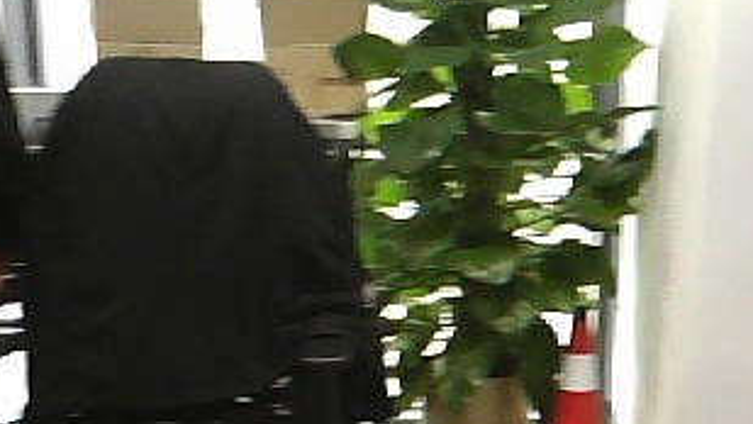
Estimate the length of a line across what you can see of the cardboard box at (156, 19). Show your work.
Physical size ≈ 22.5 cm
Edge pixels: (93, 19), (201, 19)
Size in the image = 201 - 93 = 108 px
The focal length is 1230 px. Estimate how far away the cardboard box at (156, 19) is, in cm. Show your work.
Distance from the camera = focal length * physical size / size in the image = 1230 * 22.5 / 108 = 256.2 cm
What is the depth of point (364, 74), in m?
2.77
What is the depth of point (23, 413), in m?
2.07
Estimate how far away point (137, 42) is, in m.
2.73
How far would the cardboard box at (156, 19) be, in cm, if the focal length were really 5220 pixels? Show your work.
Distance from the camera = focal length * physical size / size in the image = 5220 * 22.5 / 108 = 1087.5 cm
